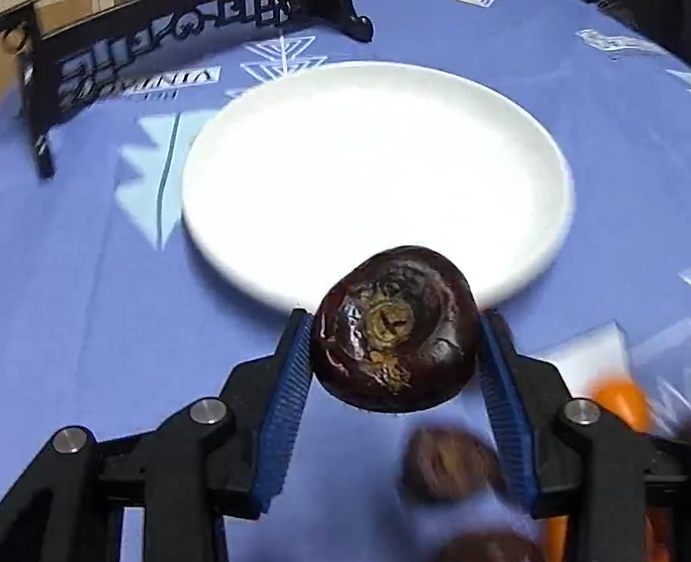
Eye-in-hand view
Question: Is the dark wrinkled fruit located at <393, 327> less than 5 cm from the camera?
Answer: No

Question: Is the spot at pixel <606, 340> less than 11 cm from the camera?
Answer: No

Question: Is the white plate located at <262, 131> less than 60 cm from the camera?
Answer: Yes

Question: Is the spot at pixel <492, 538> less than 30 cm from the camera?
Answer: Yes

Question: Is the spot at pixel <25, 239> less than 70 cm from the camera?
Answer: Yes

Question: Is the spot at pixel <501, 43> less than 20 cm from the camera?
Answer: No

